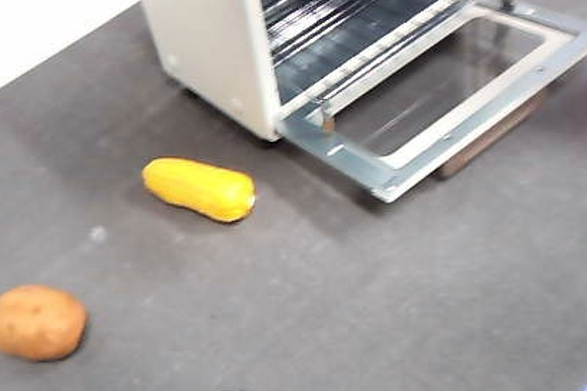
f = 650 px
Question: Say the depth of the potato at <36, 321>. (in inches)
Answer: Around 21.1 in.

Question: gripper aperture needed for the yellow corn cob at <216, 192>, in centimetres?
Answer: It's about 4.5 cm across.

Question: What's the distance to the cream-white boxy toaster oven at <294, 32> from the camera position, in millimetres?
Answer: 750 mm.

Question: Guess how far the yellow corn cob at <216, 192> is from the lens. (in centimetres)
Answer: Its depth is about 60.3 cm.

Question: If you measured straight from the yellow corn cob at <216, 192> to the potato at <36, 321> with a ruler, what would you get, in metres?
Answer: It comes to 0.199 m.

